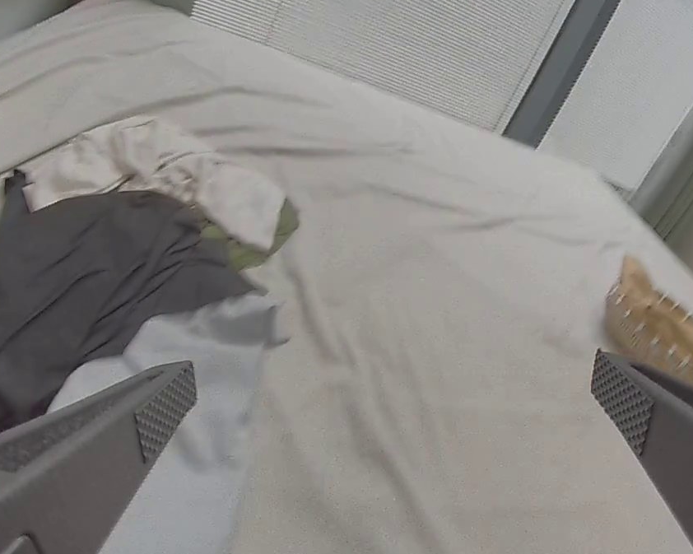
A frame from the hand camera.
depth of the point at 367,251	64 centimetres
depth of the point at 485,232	82 centimetres
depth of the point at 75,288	36 centimetres
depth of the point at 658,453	7 centimetres
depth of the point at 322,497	37 centimetres
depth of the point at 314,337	50 centimetres
